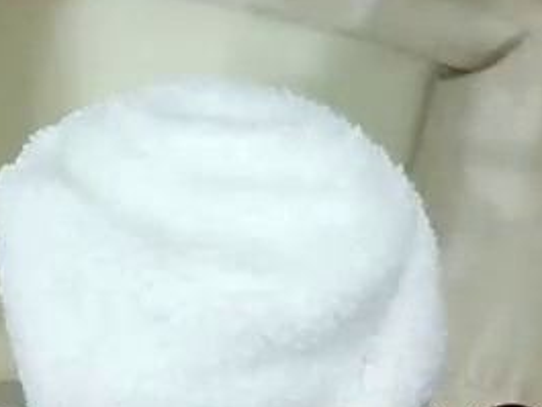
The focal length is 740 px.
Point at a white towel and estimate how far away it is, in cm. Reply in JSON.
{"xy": [215, 260], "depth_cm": 9.3}
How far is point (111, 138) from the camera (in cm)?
10.7
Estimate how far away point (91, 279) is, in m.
0.093
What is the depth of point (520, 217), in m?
0.251
